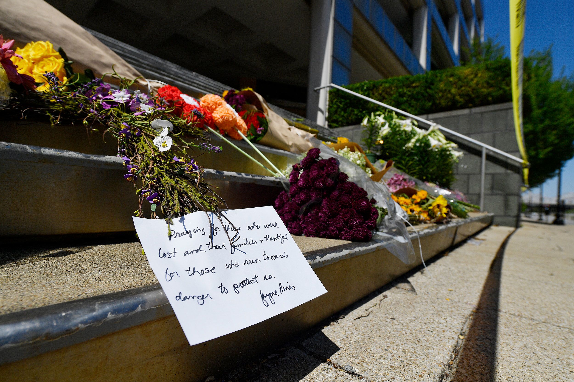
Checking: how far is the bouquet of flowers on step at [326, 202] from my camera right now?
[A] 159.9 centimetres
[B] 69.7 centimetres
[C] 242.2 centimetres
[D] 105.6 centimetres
B
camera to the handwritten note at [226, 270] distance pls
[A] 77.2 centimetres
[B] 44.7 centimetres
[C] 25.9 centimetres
B
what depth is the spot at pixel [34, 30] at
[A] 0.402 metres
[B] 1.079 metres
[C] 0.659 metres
C
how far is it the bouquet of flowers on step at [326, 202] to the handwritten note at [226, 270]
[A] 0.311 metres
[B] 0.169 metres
A
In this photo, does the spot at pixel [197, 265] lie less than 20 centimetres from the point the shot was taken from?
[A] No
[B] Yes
A
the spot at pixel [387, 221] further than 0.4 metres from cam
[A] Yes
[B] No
A
